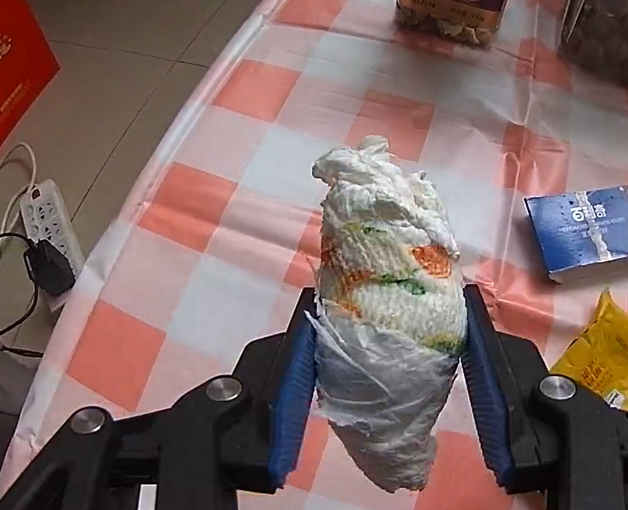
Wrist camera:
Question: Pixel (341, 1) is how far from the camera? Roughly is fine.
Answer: 15 inches

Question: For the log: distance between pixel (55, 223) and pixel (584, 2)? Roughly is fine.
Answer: 27 inches

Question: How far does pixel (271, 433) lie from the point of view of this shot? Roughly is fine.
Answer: 3 inches

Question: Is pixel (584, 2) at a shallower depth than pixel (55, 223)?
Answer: yes

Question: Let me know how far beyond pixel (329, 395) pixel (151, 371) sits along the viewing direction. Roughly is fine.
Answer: 6 inches

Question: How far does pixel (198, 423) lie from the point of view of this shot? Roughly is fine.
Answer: 3 inches

